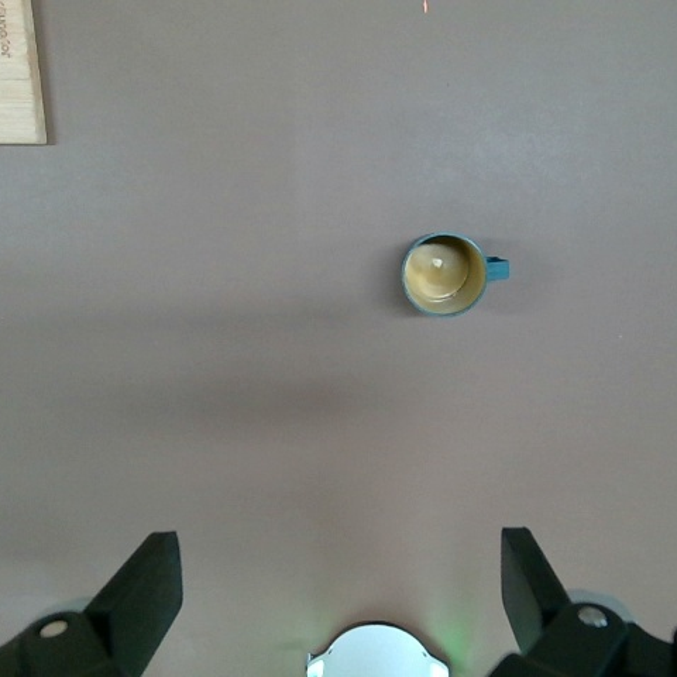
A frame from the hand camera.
How wide does the cup measure? Answer in cm. Round it. Leave out the unit. 9
